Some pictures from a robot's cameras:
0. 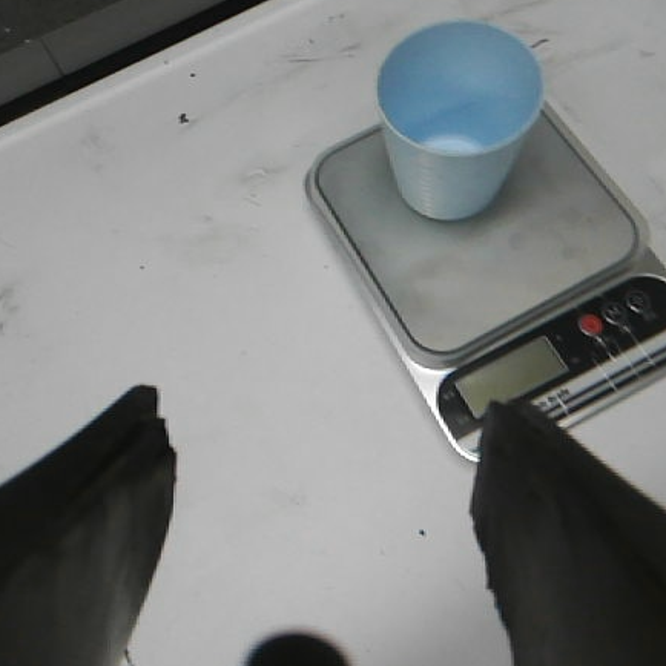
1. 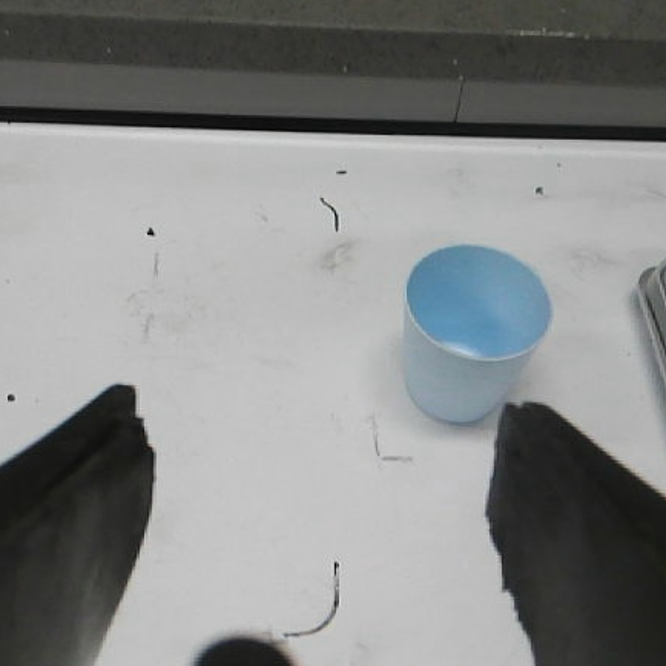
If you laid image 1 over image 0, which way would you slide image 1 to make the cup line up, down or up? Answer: up
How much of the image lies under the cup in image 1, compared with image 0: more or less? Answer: less
